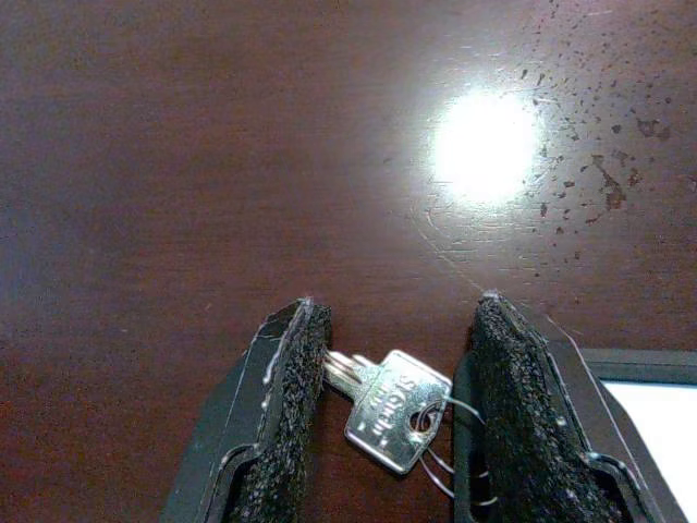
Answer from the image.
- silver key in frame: true
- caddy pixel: can't see any caddy
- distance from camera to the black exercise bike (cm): not visible
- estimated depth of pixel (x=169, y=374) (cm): 12.0
